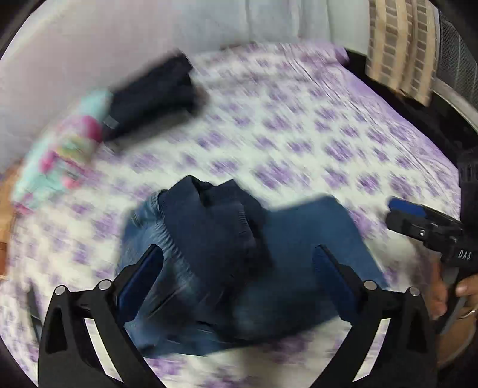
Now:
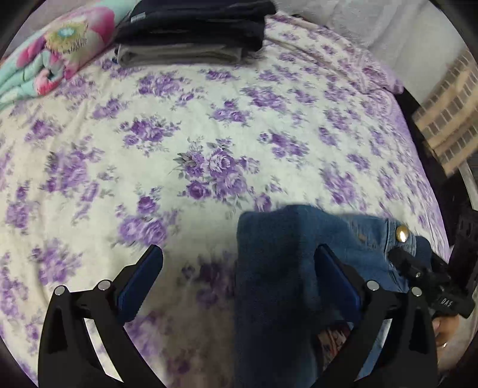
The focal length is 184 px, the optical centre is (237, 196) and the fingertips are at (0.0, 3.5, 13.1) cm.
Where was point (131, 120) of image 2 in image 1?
[135, 190]
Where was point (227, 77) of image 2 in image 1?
[184, 135]
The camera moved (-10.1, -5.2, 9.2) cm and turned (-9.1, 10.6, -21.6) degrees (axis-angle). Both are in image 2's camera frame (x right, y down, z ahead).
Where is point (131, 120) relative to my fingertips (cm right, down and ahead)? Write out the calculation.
In image 1: (135, 190)
Lens distortion: significant, but it mostly cancels in the depth
Corrected for the turn = (135, 190) rotated by (9.1, -10.6, 21.6) degrees = (98, 107)
Shift in x = 98 − 131 = -33 px
Pixels from centre = 98 − 237 = -139 px
Depth = (focal length × move right − pixels from centre × move ahead) ÷ shift = (184 × (-10.1) − (-139) × 9.2) ÷ (-33) = (-1858.4 − (-1278.8)) ÷ (-33) = -579.6 ÷ (-33) = 17.6 cm
Right of the camera ≈ -12.5 cm
Down from the camera ≈ -9.0 cm
From the fingertips = (right, down, depth) − fingertips = (-12.5, -9.0, 17.6) − (0.0, 3.5, 13.1) = (-12.5, -12.5, 4.5) cm
Between the fingers? no
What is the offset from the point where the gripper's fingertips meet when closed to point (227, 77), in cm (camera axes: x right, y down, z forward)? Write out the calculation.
In image 1: (184, 135)
Lens distortion: significant, but it mostly cancels in the depth
Corrected for the turn = (184, 135) rotated by (9.1, -10.6, 21.6) degrees = (176, 71)
Shift in x = 176 − 227 = -51 px
Pixels from centre = 176 − 237 = -61 px
Depth = (focal length × move right − pixels from centre × move ahead) ÷ shift = (184 × (-10.1) − (-61) × 9.2) ÷ (-51) = (-1858.4 − (-561.2)) ÷ (-51) = -1297.2 ÷ (-51) = 25.4 cm
Right of the camera ≈ -1.7 cm
Down from the camera ≈ -19.4 cm
From the fingertips = (right, down, depth) − fingertips = (-1.7, -19.4, 25.4) − (0.0, 3.5, 13.1) = (-1.7, -22.9, 12.3) cm
Between the fingers? no
